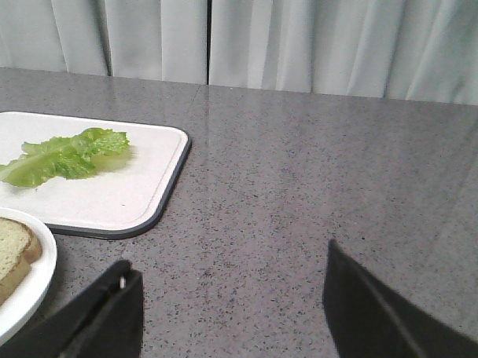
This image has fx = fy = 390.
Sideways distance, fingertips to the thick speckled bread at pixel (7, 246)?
7.7 inches left
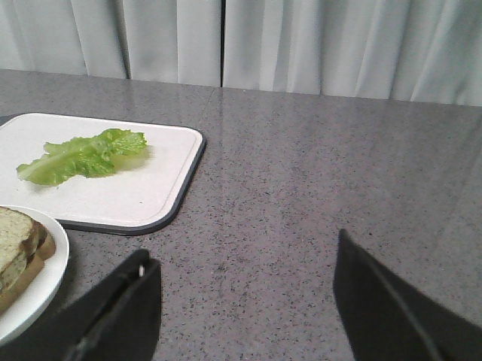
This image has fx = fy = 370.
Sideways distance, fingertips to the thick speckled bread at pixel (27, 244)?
7.2 inches left
